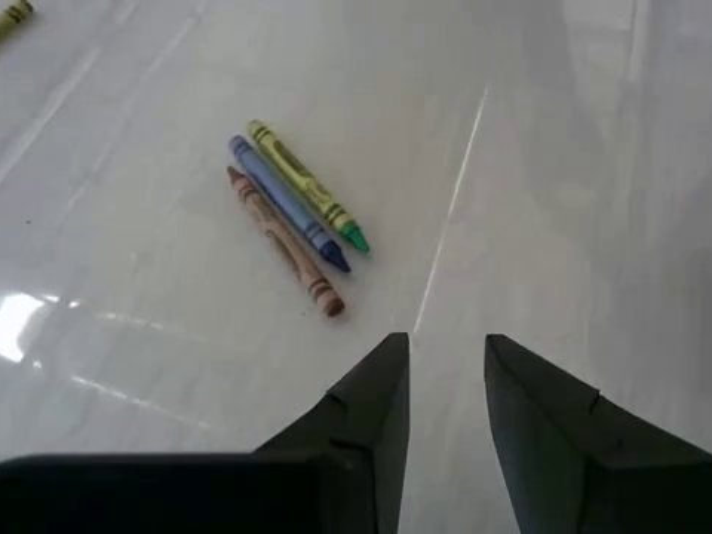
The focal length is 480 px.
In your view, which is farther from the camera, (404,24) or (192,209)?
(404,24)

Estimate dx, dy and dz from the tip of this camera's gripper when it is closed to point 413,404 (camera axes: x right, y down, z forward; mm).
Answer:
(-1, 28, 59)

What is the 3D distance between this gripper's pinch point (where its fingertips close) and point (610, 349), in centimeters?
8.5

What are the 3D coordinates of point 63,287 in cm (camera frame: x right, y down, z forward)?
(-12.7, 0.9, 22.3)

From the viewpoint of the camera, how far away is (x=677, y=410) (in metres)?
0.146

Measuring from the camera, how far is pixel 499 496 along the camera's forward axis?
0.485ft

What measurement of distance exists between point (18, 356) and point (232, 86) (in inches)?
6.23

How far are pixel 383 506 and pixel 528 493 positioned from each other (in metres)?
0.027

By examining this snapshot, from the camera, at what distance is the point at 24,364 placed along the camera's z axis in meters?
0.209

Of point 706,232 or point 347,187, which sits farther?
point 347,187

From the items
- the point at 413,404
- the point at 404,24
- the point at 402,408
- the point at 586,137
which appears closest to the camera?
the point at 402,408

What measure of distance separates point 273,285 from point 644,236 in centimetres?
14.7

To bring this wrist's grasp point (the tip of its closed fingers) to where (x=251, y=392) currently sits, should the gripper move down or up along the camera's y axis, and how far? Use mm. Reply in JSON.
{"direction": "down", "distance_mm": 26}

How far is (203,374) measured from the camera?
189mm

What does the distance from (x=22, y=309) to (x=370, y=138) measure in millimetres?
169

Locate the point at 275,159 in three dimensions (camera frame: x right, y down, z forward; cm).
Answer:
(-3.6, -4.8, 22.1)

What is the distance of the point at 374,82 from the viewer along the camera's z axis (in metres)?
0.240

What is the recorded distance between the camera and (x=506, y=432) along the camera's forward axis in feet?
0.282

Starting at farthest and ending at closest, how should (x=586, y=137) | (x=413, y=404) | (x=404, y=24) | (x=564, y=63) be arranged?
(x=404, y=24), (x=564, y=63), (x=586, y=137), (x=413, y=404)

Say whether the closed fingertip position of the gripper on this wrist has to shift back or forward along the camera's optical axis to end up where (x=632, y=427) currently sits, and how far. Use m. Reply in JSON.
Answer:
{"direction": "back", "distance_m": 0.047}

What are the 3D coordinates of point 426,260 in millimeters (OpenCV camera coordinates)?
(28, -3, 190)

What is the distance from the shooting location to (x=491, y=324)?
17.2cm

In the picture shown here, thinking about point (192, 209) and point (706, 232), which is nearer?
point (706, 232)

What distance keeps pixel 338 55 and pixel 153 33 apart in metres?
0.120

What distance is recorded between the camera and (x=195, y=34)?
286 millimetres

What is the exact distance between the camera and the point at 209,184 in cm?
23.1
